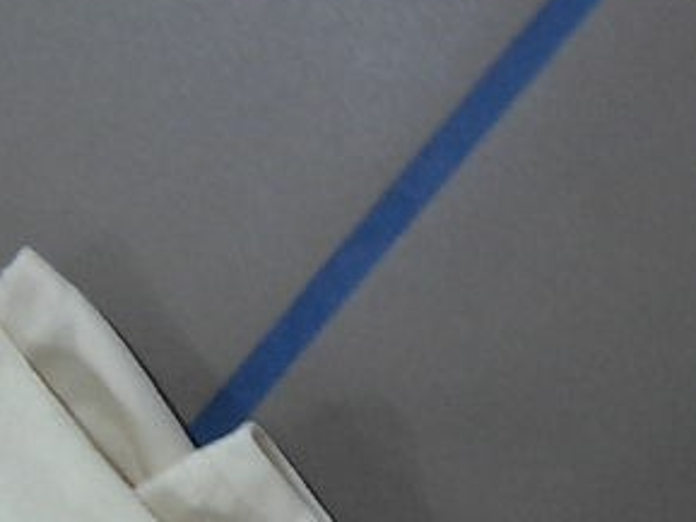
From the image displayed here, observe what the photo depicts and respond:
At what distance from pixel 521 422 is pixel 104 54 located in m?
0.144

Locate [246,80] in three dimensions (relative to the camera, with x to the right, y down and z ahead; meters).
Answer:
(-0.025, -0.044, 0.281)

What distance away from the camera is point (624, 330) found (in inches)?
9.43

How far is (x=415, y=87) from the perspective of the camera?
0.876ft

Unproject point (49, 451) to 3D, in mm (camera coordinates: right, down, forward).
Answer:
(-72, 46, 268)

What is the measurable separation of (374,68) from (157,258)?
70 millimetres

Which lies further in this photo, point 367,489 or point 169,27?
point 169,27

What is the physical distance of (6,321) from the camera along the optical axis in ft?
0.925

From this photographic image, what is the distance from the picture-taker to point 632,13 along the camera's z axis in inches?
10.02

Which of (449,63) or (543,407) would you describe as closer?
(543,407)

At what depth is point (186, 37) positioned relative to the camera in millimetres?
289

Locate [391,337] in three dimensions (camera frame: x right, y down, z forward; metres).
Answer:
(0.010, 0.018, 0.256)

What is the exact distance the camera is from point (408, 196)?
10.30 inches

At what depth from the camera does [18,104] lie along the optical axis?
0.988 ft

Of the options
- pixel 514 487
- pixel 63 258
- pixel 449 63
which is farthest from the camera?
pixel 63 258

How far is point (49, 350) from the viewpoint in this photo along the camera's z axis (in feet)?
0.906

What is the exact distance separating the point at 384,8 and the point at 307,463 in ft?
0.360

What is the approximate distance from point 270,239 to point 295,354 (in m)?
0.029

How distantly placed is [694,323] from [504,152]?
0.190 feet

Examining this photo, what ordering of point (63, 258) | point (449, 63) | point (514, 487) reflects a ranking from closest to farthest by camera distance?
1. point (514, 487)
2. point (449, 63)
3. point (63, 258)

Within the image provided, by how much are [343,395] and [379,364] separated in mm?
11

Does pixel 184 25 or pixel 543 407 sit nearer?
pixel 543 407

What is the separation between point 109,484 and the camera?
0.258 m
